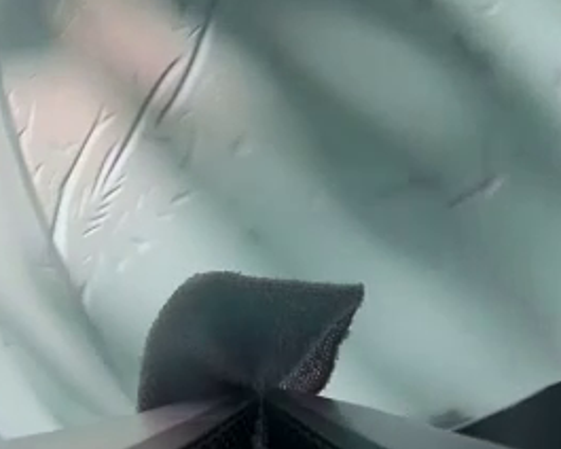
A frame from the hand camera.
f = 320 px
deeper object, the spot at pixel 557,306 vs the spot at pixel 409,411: the spot at pixel 409,411
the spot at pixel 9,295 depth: 21.1 cm
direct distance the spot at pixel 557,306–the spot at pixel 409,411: 7.3 cm
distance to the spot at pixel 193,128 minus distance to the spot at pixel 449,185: 3.4 cm
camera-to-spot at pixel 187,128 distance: 13.9 cm
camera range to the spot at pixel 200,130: 13.7 cm
